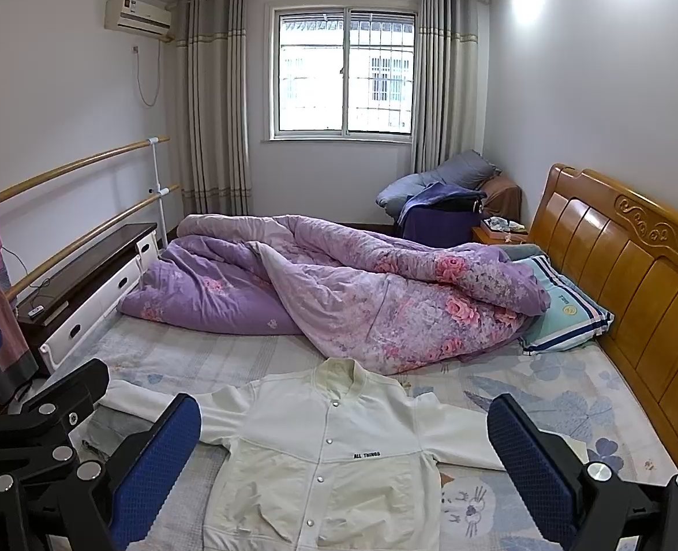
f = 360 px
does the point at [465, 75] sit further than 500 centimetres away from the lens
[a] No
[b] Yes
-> [a]
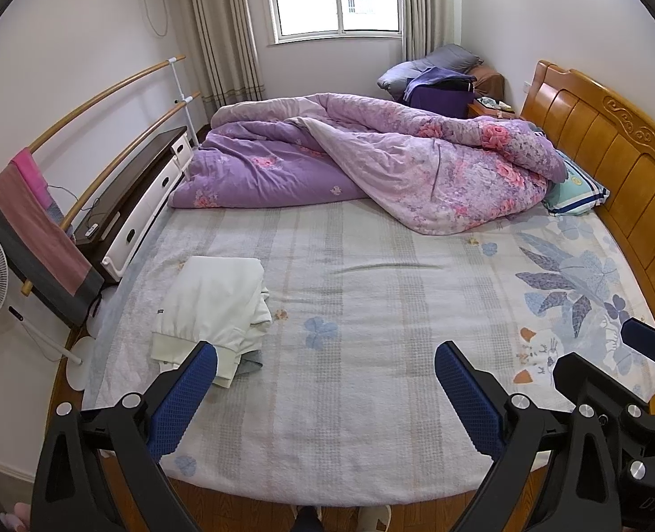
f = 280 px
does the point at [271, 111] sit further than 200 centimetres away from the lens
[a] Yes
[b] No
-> [b]
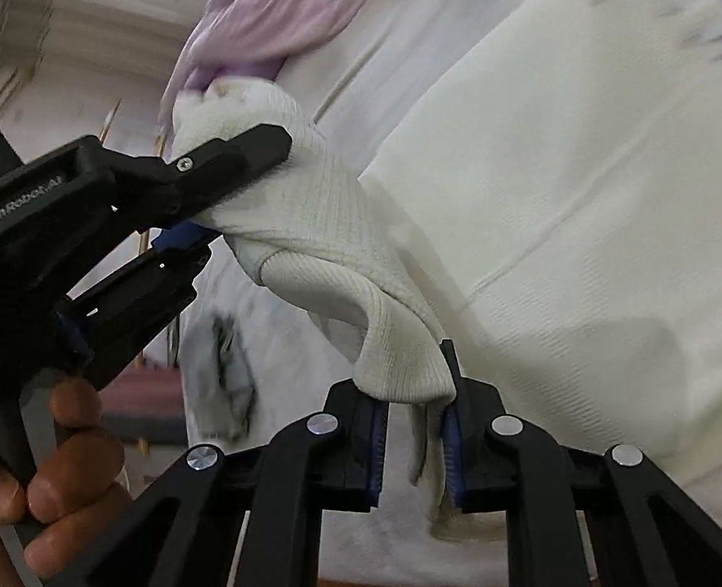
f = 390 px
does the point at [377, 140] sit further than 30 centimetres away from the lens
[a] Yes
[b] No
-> [a]
